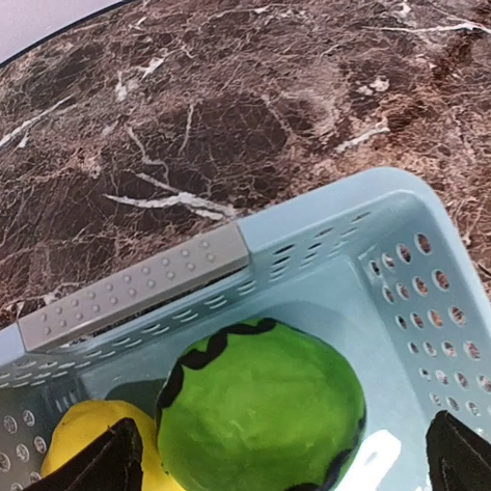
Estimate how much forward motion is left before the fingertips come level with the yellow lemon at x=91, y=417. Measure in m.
roughly 0.019m
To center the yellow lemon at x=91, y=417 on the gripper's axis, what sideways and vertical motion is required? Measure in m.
0.078m to the left, 0.023m down
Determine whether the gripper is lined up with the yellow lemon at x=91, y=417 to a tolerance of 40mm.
no
